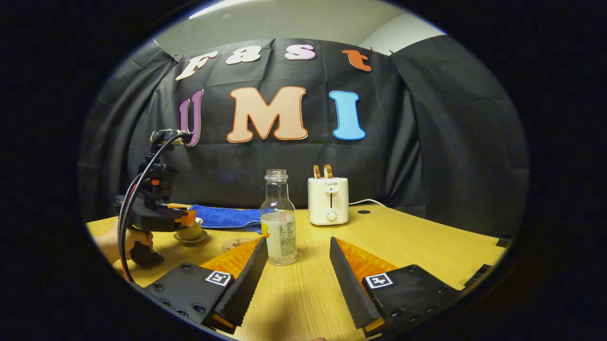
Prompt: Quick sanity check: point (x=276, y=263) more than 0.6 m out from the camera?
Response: No.

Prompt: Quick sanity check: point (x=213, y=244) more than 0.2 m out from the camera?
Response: Yes.

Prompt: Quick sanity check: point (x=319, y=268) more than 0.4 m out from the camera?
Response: No.

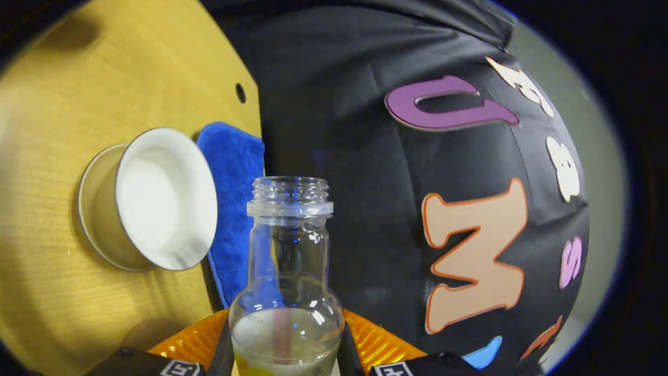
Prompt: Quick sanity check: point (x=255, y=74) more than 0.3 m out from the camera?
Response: Yes.

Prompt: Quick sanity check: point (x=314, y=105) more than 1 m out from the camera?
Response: No.

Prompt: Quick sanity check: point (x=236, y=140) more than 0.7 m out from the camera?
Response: No.

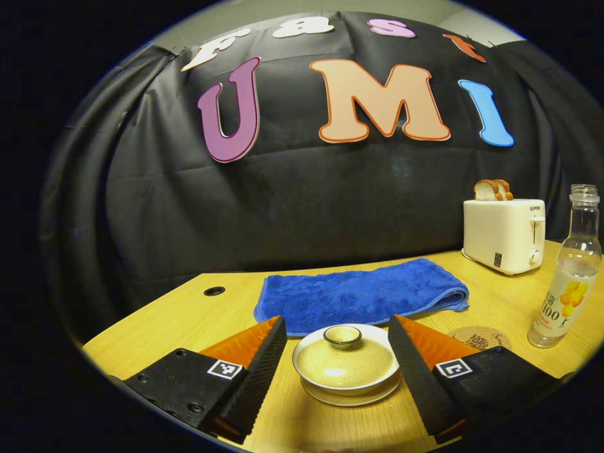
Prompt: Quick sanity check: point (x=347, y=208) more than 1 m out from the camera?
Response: No.

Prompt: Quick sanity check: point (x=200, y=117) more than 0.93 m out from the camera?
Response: No.

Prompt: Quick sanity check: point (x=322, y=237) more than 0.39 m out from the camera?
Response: Yes.

